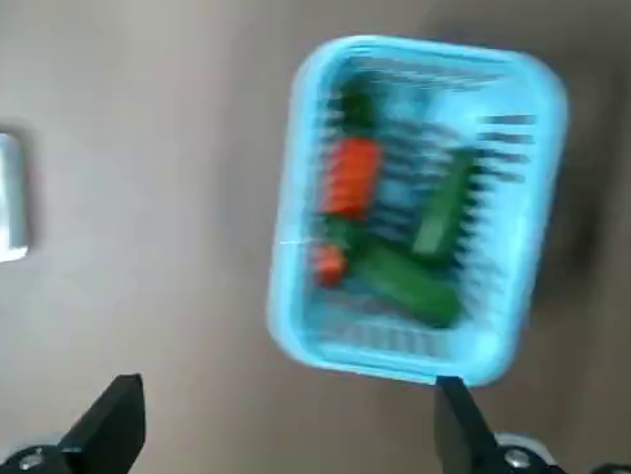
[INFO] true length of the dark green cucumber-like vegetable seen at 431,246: 120 mm
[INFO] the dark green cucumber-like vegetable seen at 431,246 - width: 37 mm
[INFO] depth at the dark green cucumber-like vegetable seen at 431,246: 510 mm
